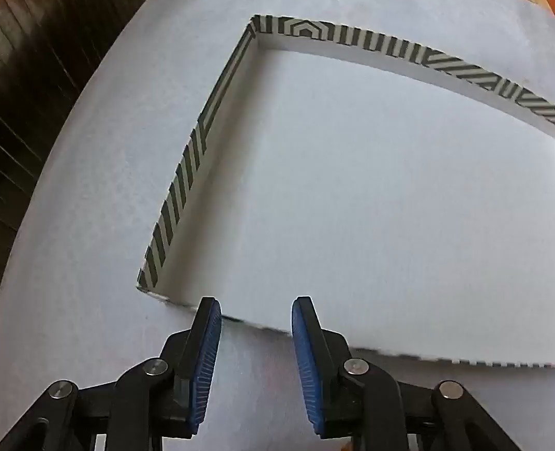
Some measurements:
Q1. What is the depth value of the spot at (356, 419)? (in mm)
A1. 65 millimeters

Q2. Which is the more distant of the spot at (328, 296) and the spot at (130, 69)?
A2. the spot at (130, 69)

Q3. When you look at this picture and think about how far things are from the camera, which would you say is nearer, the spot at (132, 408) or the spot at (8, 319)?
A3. the spot at (132, 408)

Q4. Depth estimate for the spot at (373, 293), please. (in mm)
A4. 166 millimeters

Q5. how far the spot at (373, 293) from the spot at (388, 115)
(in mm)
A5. 126 millimeters

